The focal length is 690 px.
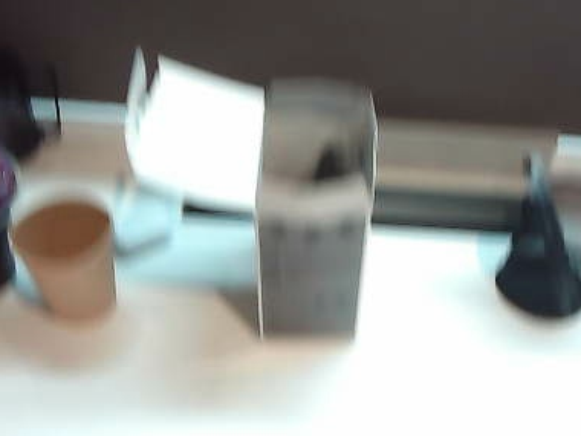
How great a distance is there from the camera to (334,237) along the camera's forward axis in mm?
465

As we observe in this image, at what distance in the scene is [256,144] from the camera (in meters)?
0.489

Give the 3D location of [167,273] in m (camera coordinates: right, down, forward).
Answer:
(-0.108, 0.049, 0.617)

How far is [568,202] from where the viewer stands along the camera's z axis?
69.8 cm

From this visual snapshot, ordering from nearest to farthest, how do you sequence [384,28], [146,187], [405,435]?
[405,435] < [384,28] < [146,187]

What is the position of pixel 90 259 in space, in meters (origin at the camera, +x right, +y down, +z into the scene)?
(-0.144, 0.030, 0.510)

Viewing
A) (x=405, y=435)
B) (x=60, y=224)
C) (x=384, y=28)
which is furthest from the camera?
(x=384, y=28)

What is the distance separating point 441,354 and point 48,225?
329 millimetres

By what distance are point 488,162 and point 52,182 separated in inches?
17.24

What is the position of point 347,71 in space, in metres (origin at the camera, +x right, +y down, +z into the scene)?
(0.056, -0.142, 0.675)

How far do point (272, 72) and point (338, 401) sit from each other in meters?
0.326

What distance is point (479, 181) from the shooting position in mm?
719

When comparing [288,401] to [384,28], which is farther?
[384,28]

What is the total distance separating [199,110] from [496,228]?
1.085 ft

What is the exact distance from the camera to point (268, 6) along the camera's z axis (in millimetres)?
629

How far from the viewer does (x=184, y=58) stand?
678mm

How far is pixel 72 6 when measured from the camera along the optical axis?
0.646 metres

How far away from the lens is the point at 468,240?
657mm

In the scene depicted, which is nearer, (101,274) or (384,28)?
(101,274)

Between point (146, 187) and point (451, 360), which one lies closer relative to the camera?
point (451, 360)

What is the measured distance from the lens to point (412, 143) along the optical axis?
0.709 meters

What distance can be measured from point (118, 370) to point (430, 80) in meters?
0.393

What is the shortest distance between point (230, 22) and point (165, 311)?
0.269 metres
